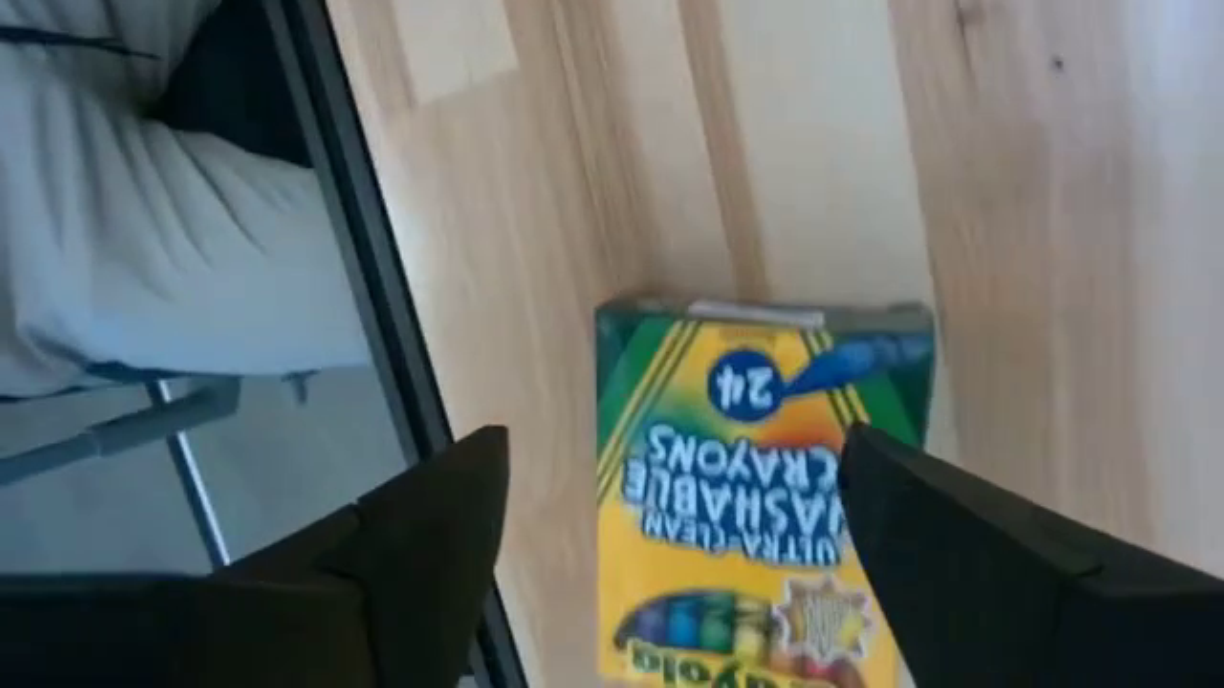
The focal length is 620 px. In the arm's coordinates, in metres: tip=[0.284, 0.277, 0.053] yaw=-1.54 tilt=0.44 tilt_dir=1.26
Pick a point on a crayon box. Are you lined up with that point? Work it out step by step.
Crayon box: pixel (756, 486)
Where the gripper would land: (714, 416)
Offset right in the picture ≈ 0.010 m
Offset up in the picture ≈ -0.014 m
Picture right, in the arm's axes = (cos(yaw), sin(yaw)) = (cos(-1.54), sin(-1.54)) = (0.031, -1.000)
Picture up, in the arm's axes = (-sin(yaw), cos(yaw)) = (1.000, 0.031)
Move = offset right × picture right + offset up × picture up = 0.010 × (0.031, -1.000) + (-0.014) × (1.000, 0.031) = (-0.014, -0.010) m
New position = tip + move = (0.284, 0.277) + (-0.014, -0.010) = (0.270, 0.267) m
Distance to move = √((-0.014)² + (-0.010)²) = 0.017 m
Lined up (within 0.02 m)? 0.017 < 0.02, so yes
